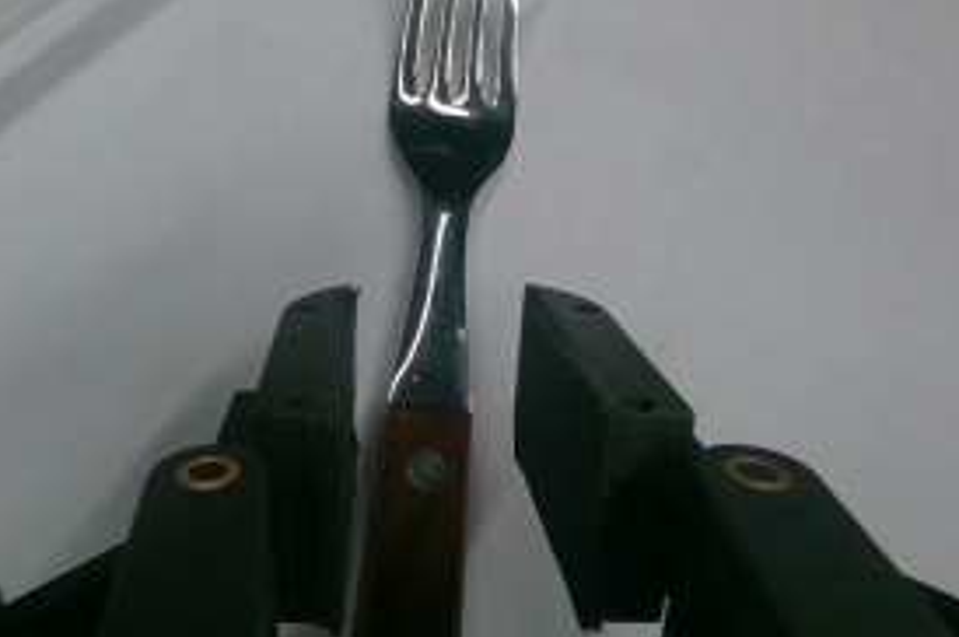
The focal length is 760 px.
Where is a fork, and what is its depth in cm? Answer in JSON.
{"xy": [449, 117], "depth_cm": 14.1}
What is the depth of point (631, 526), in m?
0.07
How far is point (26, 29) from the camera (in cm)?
15.3
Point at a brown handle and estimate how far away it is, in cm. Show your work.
Pixel: (411, 600)
Opposite edges: (362, 561), (459, 566)
Apparent size = √((459 - 362)² + (566 - 561)²) = 97 px
Physical size ≈ 1.2 cm
Depth = focal length · physical size / apparent size = 760 · 1.2 / 97 = 9.4 cm
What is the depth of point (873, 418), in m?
0.12
